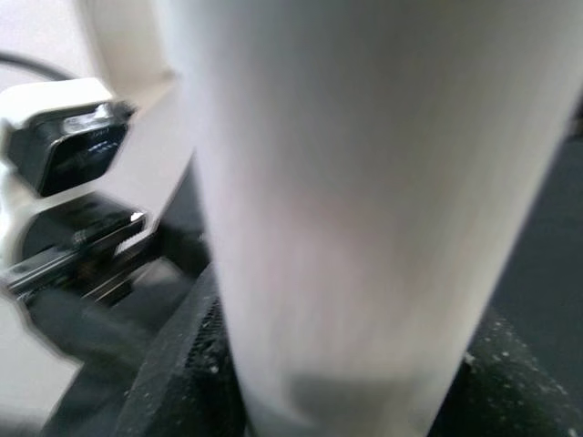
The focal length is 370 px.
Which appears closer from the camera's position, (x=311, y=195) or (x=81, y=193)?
(x=311, y=195)

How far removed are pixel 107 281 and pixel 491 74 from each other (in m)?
0.181

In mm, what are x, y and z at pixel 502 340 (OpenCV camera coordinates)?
(36, 22, 63)

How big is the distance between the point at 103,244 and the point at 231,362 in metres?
0.135

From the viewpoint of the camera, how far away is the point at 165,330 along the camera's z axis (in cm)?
6.7

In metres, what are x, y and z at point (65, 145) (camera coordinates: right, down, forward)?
(-0.088, -0.027, 0.145)

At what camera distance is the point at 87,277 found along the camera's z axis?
0.170 m

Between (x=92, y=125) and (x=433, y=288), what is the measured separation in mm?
151

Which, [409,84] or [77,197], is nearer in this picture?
[409,84]

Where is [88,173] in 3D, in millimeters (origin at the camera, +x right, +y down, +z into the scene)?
(-91, -18, 167)

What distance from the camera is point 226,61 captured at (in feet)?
0.140

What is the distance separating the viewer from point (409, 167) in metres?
0.045

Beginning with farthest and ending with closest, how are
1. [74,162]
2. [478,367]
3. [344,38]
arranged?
1. [74,162]
2. [478,367]
3. [344,38]

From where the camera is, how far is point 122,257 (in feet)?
0.609

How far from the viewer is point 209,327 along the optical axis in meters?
0.064

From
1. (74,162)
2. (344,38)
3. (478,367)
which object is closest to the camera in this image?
(344,38)

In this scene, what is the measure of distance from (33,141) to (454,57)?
15.4 cm

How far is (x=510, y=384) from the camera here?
0.190 ft

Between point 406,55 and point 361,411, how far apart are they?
2.04 inches

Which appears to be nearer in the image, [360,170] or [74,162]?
[360,170]

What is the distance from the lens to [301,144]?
1.75 inches

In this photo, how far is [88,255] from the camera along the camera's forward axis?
0.546 ft
